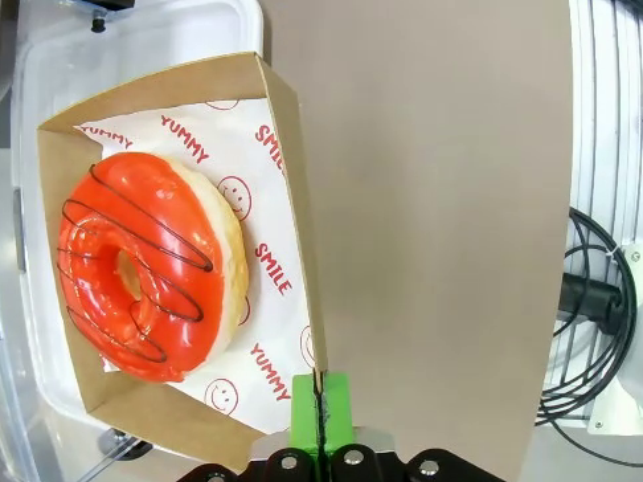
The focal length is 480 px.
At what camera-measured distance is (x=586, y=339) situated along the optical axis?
18.53 inches

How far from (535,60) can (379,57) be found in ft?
0.417

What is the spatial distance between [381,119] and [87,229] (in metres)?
0.266

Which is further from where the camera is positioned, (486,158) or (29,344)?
(29,344)

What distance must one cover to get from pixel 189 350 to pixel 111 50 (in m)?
0.381

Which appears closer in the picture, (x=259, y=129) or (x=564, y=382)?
(x=259, y=129)

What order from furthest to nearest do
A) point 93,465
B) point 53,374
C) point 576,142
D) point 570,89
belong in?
point 53,374, point 576,142, point 93,465, point 570,89

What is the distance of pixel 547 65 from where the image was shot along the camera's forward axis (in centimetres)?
33.6

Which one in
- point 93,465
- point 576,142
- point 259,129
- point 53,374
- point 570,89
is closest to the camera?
point 259,129

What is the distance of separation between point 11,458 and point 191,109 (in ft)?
1.186

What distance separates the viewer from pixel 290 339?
0.576ft

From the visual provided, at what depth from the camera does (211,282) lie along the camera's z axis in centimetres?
15.4

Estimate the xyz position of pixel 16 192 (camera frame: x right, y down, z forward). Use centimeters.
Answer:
(-34.3, -5.7, 46.3)

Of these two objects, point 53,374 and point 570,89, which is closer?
point 570,89

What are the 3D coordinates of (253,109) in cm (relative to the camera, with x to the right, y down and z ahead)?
(-2.3, -4.6, 16.1)

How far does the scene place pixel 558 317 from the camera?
0.469 meters

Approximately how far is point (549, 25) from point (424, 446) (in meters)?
0.384

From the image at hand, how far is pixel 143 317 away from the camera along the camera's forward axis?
16.9 cm

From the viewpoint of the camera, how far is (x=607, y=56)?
17.37 inches

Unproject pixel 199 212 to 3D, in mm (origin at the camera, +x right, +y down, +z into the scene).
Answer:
(-40, -9, 152)

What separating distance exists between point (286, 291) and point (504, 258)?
256mm

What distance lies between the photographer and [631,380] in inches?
17.17

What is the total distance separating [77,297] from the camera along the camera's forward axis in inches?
6.98
